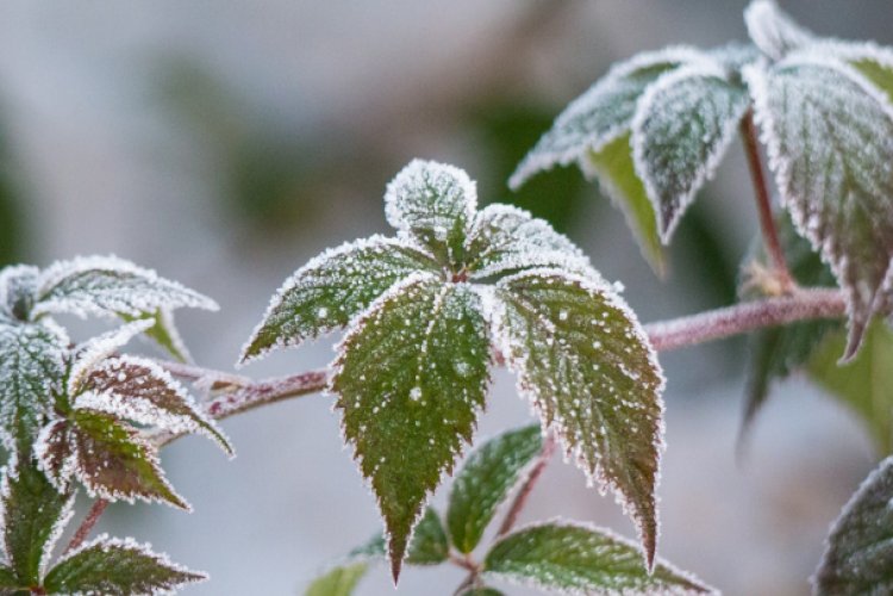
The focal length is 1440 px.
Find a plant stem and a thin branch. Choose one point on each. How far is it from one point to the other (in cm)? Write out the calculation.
Plant stem: pixel (655, 330), depth ≈ 24.7 cm
Thin branch: pixel (765, 203), depth ≈ 25.9 cm
Difference in the image plane ≈ 3.1 cm
Depth difference = 25.9 − 24.7 = 1.2 cm
Distance = √(difference in the image plane² + depth difference²) = √(3.1² + 1.2²) = 3.3 cm
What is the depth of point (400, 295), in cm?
20.1
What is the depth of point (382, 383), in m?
0.194
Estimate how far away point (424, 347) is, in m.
0.196
